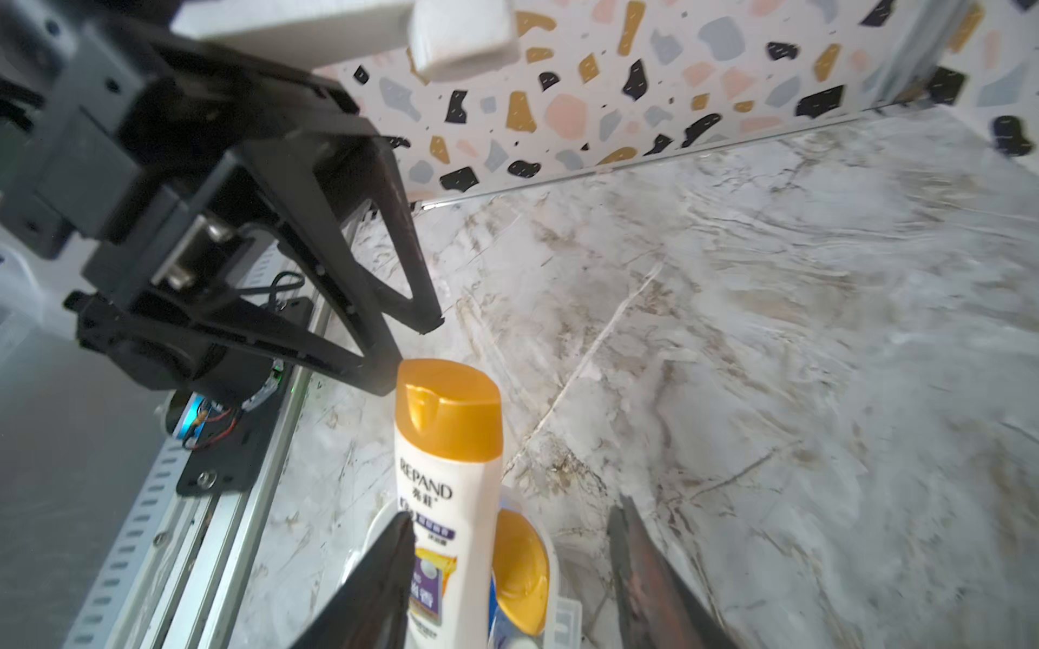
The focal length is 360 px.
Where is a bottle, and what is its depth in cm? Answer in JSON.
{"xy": [449, 397], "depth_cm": 10.8}
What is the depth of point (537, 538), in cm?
14.9
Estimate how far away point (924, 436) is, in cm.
24.2
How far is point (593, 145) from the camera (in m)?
0.519
